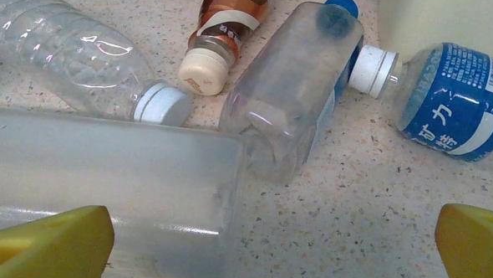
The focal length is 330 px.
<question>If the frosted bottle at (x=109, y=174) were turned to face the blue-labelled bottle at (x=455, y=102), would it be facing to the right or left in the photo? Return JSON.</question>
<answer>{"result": "right"}</answer>
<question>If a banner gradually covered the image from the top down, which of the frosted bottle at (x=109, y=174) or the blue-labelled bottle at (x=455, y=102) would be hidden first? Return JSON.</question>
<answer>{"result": "the blue-labelled bottle"}</answer>
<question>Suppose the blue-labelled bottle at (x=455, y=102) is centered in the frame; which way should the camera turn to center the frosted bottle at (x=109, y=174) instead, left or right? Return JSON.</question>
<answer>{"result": "left"}</answer>
